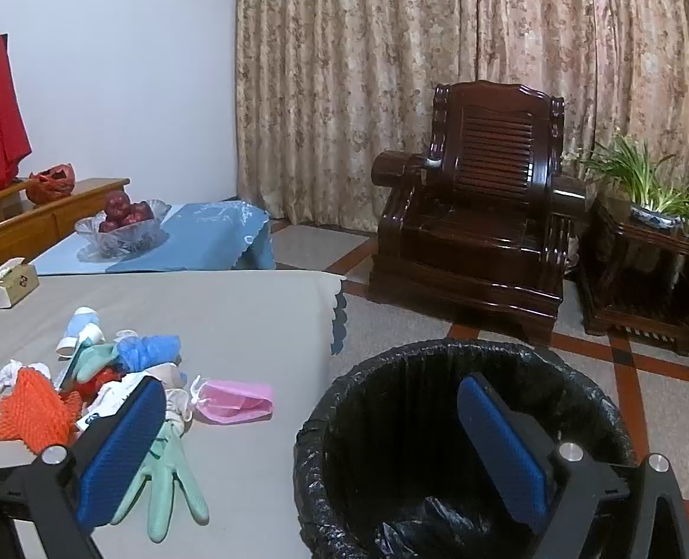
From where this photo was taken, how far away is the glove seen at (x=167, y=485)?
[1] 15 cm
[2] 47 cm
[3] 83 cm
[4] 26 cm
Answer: 4
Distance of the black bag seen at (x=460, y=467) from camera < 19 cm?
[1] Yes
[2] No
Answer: 2
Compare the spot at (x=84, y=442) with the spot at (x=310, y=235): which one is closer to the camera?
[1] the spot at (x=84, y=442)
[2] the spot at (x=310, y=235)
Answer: 1
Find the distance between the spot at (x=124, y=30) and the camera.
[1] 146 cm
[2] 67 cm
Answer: 1
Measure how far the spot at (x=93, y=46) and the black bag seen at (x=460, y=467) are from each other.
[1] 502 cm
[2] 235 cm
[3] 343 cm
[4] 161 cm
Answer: 2
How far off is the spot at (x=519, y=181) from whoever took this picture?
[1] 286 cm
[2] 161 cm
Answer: 2
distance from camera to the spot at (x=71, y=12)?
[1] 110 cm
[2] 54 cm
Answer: 1
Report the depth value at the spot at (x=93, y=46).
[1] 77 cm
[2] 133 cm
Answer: 2
